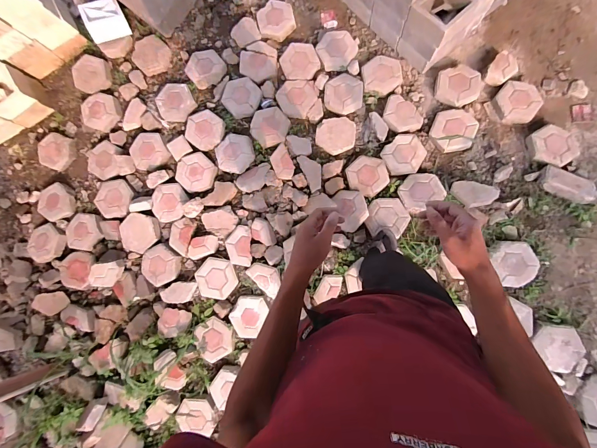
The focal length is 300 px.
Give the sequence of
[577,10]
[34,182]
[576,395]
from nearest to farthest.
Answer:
[576,395] < [577,10] < [34,182]

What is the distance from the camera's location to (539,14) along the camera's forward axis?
1.541 meters

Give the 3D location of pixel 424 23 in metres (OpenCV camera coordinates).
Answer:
(0.557, -0.883, 1.319)

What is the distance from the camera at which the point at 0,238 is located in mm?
1765

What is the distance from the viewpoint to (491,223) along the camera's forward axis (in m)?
1.395

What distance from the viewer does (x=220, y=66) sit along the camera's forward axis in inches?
65.24

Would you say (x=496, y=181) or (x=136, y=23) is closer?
(x=496, y=181)

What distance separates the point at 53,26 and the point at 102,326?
163.6 cm

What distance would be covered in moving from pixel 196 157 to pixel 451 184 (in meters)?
1.311

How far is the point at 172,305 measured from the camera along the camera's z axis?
1.562 m

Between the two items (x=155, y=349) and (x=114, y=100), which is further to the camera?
(x=114, y=100)

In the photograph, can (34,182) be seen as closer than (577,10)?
No

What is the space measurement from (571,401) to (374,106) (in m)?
1.633

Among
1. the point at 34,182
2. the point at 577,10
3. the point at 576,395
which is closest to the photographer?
the point at 576,395

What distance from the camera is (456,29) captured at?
133.6 cm

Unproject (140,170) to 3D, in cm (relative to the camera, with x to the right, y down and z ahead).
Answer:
(-87.3, -29.6, 165.4)

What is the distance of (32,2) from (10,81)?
1.591ft

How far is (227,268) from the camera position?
1.519m

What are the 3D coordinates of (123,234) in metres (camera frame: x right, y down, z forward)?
(-0.944, 0.056, 1.609)

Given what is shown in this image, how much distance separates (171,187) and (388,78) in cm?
127.4

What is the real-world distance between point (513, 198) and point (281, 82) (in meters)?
1.305

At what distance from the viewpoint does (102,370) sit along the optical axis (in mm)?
1503

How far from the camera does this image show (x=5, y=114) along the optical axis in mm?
1709
